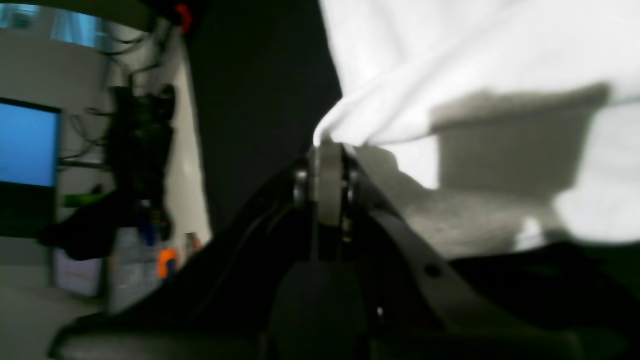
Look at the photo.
Looking at point (552,157) and point (459,38), the camera sits closer to point (552,157).
Point (520,75) lies at roughly 11.9 cm from the camera.
Point (636,83) and point (459,38) are 7.3 cm apart.
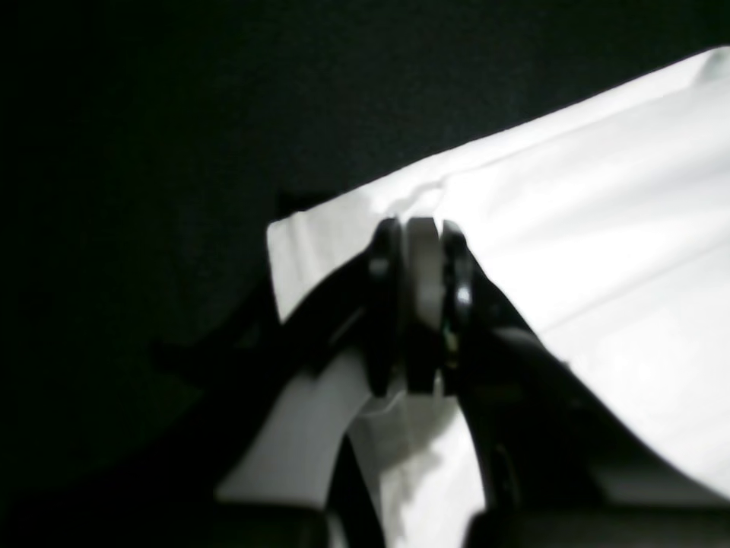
Point (230,80) lies at roughly 19.5 cm from the camera.
Point (364,470) and point (343,131) are 14.8 cm apart.
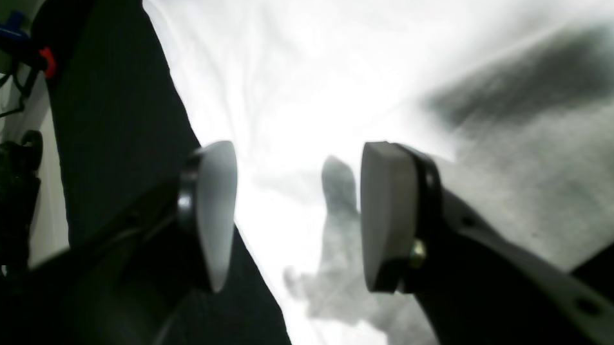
Point (503,33) lies at roughly 15.2 cm from the camera.
Point (577,268) and point (11,36) are 73.3 cm apart.
